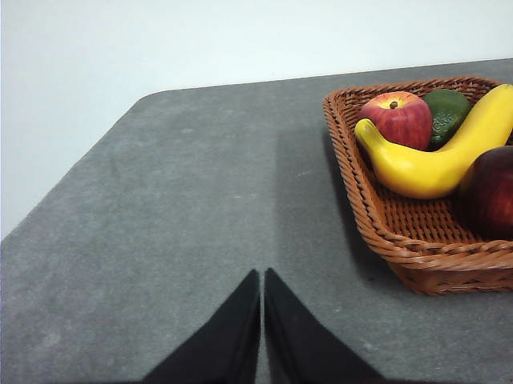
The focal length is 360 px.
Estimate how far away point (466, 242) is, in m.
0.277
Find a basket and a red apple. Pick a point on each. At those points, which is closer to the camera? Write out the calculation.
Basket: pixel (435, 255), depth ~ 19.9 cm
Red apple: pixel (399, 114), depth ~ 32.6 cm
Comparison: 19.9 < 32.6
Closer to the camera: basket
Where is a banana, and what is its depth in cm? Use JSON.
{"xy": [415, 174], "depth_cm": 29.2}
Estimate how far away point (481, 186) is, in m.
0.262
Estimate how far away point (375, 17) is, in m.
0.640
